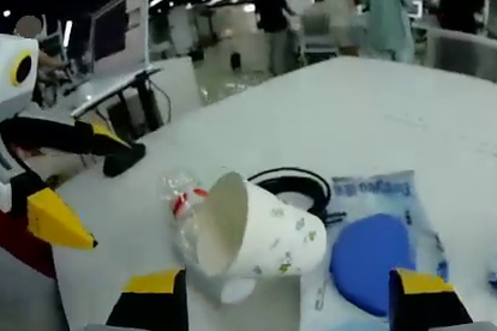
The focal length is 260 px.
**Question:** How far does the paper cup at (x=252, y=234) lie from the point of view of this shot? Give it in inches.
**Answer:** I'd estimate 5.5 inches.

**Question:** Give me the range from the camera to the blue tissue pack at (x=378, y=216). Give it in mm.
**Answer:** 243 millimeters.

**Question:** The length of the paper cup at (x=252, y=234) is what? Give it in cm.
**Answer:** I'd say 9.4 centimeters.

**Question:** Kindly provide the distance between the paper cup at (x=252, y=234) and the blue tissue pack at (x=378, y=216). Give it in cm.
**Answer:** Roughly 15.4 centimeters in a straight line.

